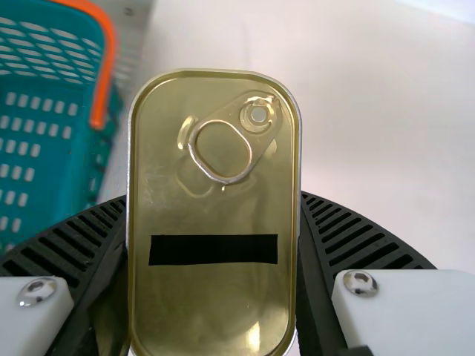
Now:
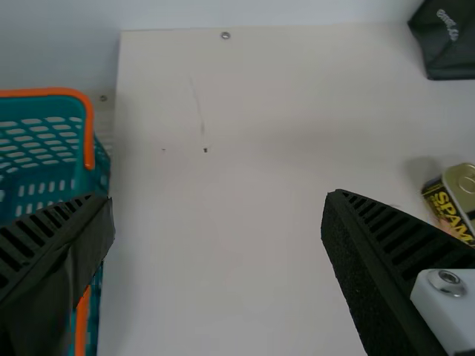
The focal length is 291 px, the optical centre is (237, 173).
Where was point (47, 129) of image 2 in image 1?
[52, 41]
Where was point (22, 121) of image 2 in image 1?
[22, 23]
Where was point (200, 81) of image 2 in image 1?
[255, 39]
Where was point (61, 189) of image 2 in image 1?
[58, 112]
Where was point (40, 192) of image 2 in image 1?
[33, 107]
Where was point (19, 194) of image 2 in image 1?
[7, 102]
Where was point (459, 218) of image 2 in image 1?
out of view
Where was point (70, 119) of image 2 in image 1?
[83, 39]
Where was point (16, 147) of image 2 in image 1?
[11, 50]
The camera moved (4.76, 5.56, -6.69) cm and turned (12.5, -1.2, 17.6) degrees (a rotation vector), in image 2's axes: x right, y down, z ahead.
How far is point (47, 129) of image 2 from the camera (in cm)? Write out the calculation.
Match in image 1: (52, 41)
Lens distortion: small
Without the rotation = (52, 41) rotated by (-12.5, 1.2, -17.6) degrees = (49, 168)
Shift in y = 168 − 129 = 39 px
Pixels from centre = 168 − 173 = -5 px
Depth = (focal length × move down − pixels from centre × move ahead) ÷ shift = (291 × 5.56 − (-5) × (-6.69)) ÷ 39 = (1617.96 − 33.45) ÷ 39 = 1584.51 ÷ 39 = 40.6 cm
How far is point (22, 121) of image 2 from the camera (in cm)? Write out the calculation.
Match in image 1: (22, 23)
Lens distortion: small
Without the rotation = (22, 23) rotated by (-12.5, 1.2, -17.6) degrees = (20, 161)
Shift in y = 161 − 121 = 40 px
Pixels from centre = 161 − 173 = -12 px
Depth = (focal length × move down − pixels from centre × move ahead) ÷ shift = (291 × 5.56 − (-12) × (-6.69)) ÷ 40 = (1617.96 − 80.28) ÷ 40 = 1537.68 ÷ 40 = 38.4 cm
